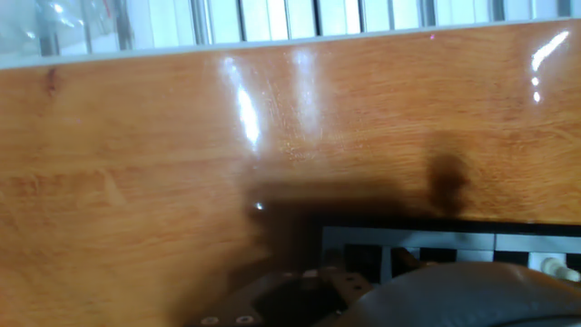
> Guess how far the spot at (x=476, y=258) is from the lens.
Approx. 247 millimeters.
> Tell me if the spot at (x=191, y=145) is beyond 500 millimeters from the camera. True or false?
False.
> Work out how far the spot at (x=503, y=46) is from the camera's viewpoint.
Approx. 259 millimeters.
